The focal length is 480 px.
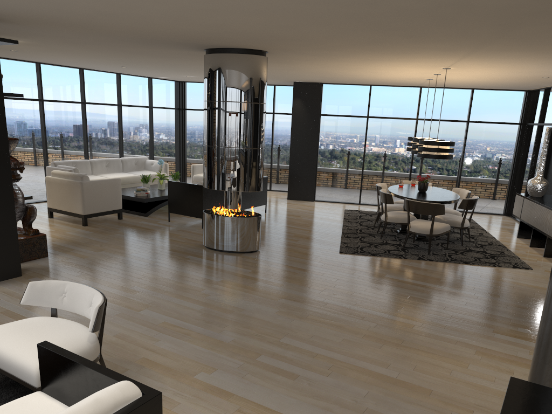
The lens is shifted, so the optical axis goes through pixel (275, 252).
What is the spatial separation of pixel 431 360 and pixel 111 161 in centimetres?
897

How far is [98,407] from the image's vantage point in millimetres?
1822

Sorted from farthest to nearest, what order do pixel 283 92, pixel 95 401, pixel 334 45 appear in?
pixel 283 92 → pixel 334 45 → pixel 95 401

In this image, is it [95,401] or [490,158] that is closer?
[95,401]

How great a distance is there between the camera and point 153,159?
1226 cm

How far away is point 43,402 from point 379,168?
995 centimetres

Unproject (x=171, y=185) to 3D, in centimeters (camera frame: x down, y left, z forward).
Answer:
(-118, 185, 841)

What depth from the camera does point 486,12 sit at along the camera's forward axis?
3.60 m

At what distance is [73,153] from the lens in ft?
33.9

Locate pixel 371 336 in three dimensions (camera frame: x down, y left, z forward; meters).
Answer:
(0.77, -0.88, 4.39)

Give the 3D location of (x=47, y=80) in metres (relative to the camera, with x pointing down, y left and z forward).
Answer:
(-3.46, 4.59, 9.54)

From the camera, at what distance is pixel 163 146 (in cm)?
1255

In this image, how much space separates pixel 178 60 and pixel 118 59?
107 cm

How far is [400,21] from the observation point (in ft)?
13.4

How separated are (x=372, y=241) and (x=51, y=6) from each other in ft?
18.1

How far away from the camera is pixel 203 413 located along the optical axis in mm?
3124

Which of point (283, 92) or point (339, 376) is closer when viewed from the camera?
point (339, 376)

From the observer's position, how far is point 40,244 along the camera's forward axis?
20.1 ft

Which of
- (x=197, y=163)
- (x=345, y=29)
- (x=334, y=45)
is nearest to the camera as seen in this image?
(x=345, y=29)

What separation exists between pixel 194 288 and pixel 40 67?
6750 mm

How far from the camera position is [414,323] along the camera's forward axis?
4.71 meters

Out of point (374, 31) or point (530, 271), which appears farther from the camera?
point (530, 271)

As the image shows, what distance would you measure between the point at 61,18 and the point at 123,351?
332 centimetres
